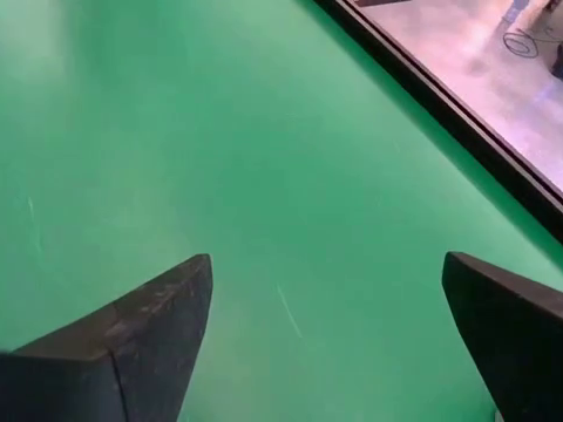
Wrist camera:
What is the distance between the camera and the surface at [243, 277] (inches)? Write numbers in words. eight inches
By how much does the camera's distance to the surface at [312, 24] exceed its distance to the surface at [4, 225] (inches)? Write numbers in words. seven inches
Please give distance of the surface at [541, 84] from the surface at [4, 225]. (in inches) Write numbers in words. one hundred inches
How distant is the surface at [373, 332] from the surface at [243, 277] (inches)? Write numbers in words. three inches
